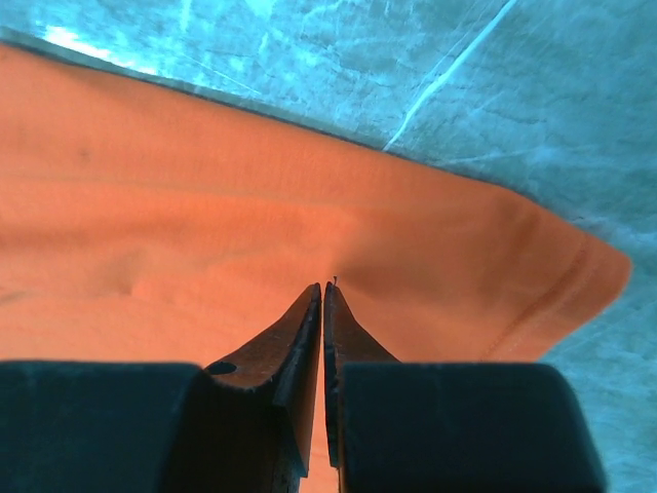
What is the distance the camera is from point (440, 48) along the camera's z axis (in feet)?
0.388

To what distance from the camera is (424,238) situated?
0.150 metres

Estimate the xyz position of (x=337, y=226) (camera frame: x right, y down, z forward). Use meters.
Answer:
(0.000, -0.007, 0.151)

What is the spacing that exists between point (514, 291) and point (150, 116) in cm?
14.9

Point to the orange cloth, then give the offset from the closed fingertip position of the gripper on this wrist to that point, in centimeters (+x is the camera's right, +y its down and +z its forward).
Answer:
(205, 205), offset (-4.4, -3.3, 0.3)

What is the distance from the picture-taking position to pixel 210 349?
197 mm

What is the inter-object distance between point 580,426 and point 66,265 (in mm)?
194

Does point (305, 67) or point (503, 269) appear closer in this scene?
point (305, 67)

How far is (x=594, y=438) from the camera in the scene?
0.675 ft

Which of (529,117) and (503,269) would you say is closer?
(529,117)

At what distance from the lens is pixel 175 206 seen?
0.153 m

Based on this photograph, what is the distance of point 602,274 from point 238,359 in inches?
5.34

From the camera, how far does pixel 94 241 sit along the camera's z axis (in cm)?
16.4

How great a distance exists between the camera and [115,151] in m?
0.144

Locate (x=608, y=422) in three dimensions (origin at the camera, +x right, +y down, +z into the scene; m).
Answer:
(0.135, 0.089, 0.198)

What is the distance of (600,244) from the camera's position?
0.144 meters

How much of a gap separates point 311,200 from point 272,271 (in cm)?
3.7

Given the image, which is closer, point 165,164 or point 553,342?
point 165,164
